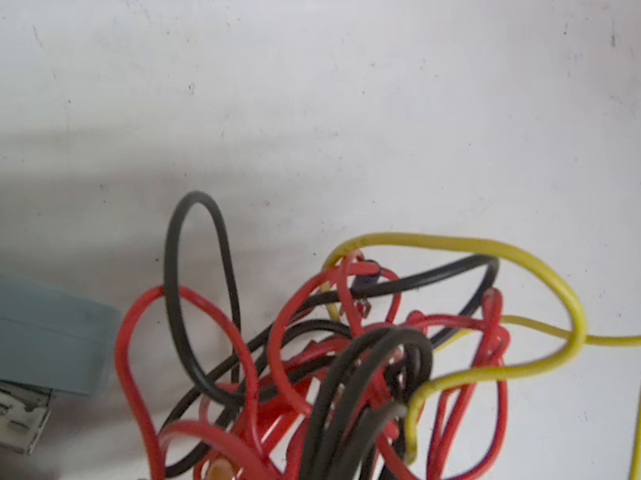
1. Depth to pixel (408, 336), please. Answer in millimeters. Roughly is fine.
108 mm
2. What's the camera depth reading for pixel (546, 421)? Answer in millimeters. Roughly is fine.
272 mm
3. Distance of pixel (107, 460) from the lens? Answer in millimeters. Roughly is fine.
181 mm
